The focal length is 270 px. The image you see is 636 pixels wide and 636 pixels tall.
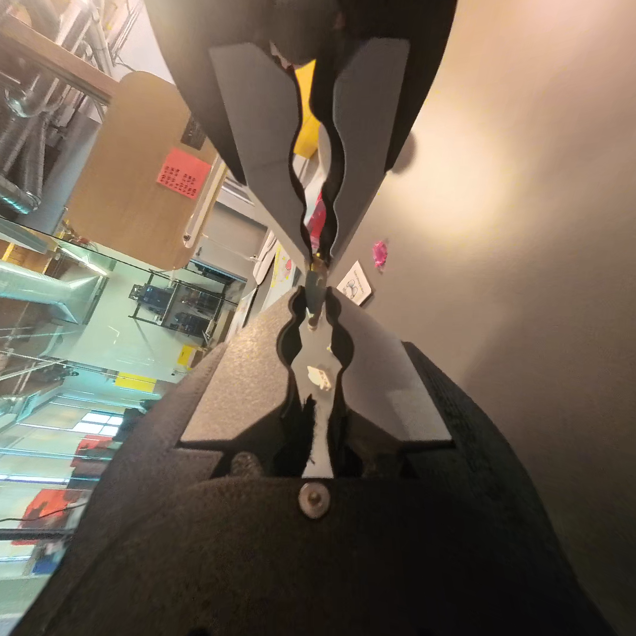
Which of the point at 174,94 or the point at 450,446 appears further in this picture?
the point at 174,94

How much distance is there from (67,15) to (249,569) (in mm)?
4244

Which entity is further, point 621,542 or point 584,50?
point 584,50

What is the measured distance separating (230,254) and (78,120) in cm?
228.4

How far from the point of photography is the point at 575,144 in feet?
0.404

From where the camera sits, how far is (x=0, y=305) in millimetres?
3864

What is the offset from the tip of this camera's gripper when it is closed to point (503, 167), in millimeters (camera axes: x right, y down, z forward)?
(106, -71, 0)

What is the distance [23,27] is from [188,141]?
3189 millimetres

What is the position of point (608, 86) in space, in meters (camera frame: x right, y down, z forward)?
(0.131, -0.104, 0.120)

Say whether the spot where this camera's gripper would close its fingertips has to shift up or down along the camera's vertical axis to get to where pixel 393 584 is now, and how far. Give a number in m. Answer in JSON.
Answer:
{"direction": "down", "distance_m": 0.056}

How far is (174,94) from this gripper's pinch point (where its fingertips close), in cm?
62.6

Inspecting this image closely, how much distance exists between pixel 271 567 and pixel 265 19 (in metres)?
0.132

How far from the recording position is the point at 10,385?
4529 millimetres

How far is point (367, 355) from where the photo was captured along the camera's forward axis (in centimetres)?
9.0

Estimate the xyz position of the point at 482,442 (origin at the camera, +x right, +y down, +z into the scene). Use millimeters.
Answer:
(40, 30, 64)

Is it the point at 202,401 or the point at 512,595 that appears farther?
the point at 202,401

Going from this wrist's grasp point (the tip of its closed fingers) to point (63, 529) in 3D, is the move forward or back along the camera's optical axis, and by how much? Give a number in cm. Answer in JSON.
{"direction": "forward", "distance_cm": 51.9}

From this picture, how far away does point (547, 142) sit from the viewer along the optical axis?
13.6 cm

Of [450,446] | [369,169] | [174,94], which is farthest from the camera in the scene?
[174,94]

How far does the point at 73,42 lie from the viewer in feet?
7.974

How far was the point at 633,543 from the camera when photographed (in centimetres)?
7.3

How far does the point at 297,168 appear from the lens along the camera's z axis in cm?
70.8

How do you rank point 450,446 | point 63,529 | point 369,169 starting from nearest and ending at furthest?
point 450,446 < point 369,169 < point 63,529

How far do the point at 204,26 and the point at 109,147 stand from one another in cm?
61.7

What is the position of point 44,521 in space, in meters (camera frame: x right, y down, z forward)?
(-2.823, 2.104, 2.758)

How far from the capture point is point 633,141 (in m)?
0.105

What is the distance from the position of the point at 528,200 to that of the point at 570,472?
12.1 centimetres
